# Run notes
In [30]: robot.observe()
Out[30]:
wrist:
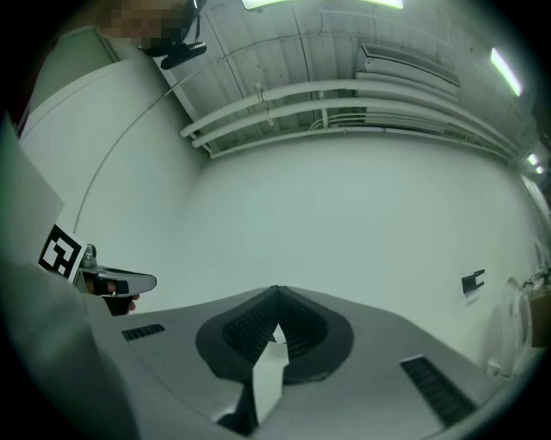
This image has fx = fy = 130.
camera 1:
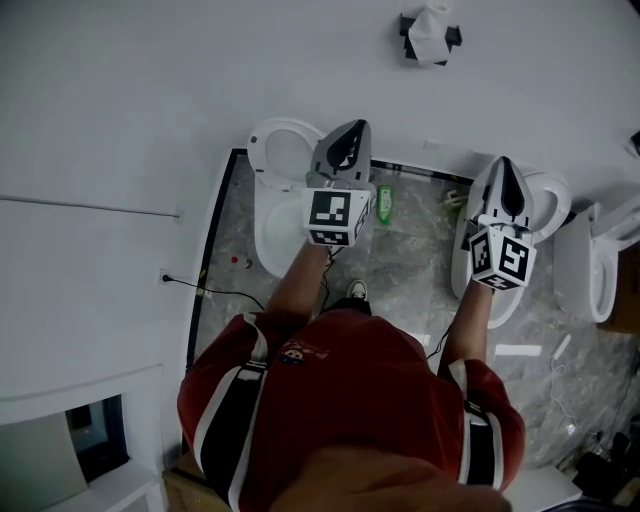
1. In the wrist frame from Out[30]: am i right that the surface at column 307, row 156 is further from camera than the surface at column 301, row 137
No
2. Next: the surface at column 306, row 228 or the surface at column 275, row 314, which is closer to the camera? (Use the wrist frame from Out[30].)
surface at column 275, row 314
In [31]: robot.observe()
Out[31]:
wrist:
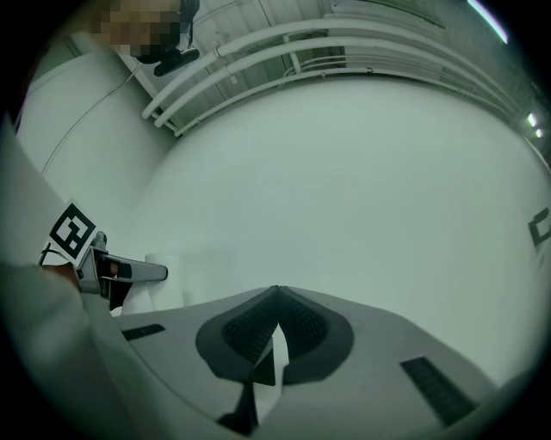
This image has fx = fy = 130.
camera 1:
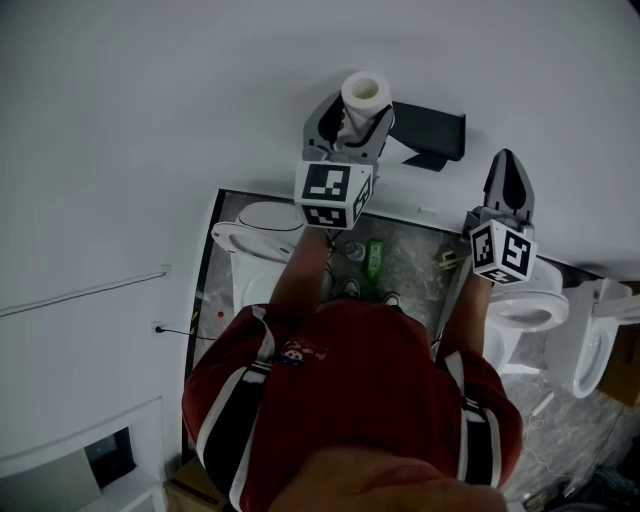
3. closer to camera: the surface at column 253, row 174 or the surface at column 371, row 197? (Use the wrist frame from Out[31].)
surface at column 371, row 197
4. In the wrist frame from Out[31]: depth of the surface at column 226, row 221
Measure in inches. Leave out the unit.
12.1
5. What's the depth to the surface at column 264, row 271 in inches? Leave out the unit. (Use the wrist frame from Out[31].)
8.8
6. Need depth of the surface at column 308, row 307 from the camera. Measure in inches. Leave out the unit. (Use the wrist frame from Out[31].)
2.7
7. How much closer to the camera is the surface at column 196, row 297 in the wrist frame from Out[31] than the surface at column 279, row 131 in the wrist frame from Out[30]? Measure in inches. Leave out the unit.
53.2
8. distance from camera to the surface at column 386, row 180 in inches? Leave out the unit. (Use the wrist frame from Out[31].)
8.7
